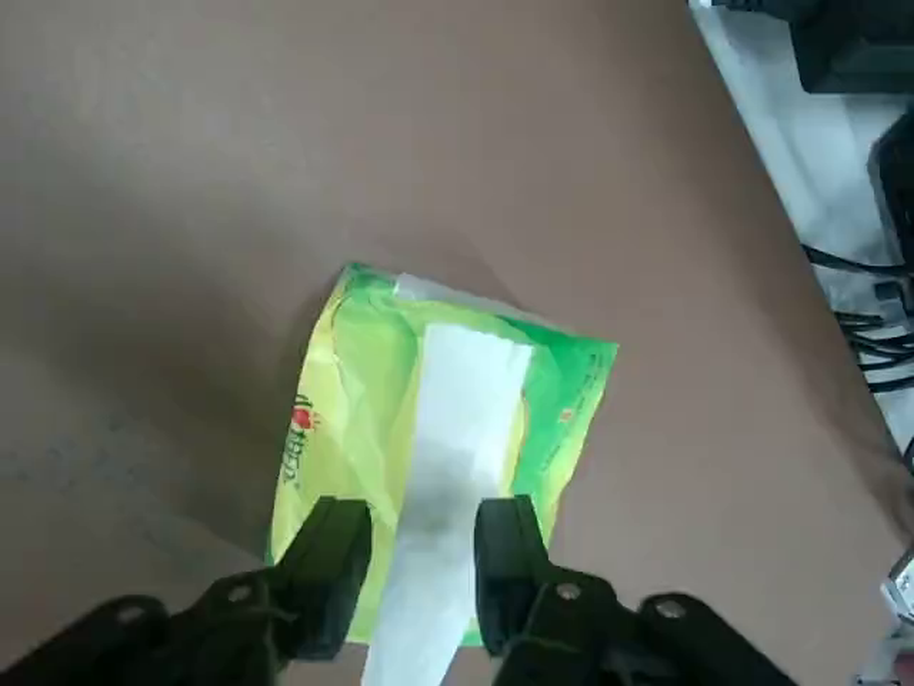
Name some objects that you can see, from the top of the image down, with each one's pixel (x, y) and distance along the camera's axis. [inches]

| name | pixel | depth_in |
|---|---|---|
| black power adapter | [840, 46] | 9.9 |
| green yellow plastic package | [350, 433] | 7.3 |

